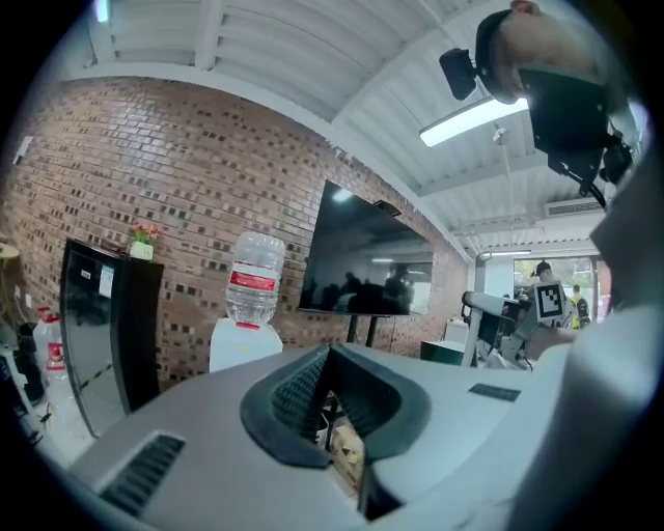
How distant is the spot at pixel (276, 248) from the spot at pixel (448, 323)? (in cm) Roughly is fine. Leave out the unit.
413
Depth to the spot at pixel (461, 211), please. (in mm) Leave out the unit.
2796
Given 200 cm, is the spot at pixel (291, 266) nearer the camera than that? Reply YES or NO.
YES
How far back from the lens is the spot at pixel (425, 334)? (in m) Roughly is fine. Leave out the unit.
2.42
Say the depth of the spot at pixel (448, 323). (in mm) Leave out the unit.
3059
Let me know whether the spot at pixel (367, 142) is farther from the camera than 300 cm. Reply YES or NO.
NO
